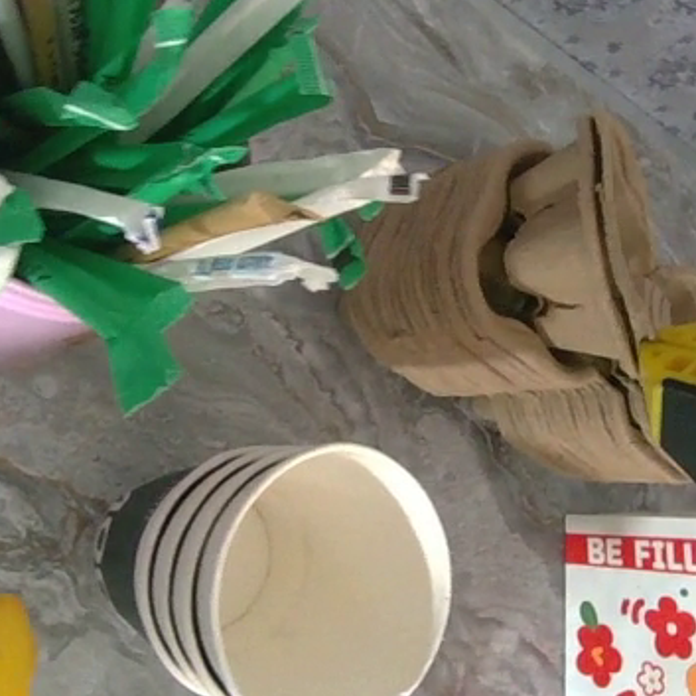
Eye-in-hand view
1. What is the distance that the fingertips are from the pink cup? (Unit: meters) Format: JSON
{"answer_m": 0.195}
